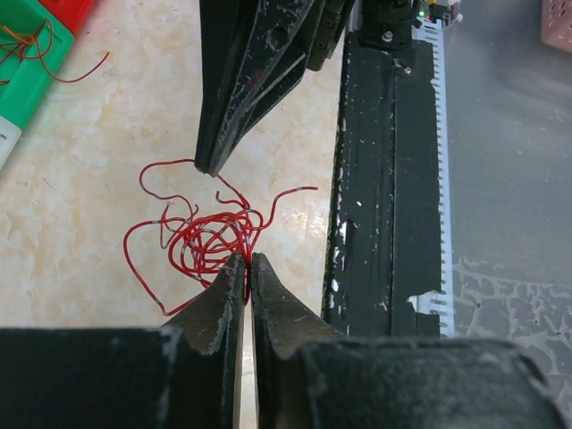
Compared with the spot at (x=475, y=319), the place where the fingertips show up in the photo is higher.
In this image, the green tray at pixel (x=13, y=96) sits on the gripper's left.
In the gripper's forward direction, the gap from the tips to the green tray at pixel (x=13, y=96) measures 23.7cm.
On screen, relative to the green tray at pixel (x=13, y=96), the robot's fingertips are lower.
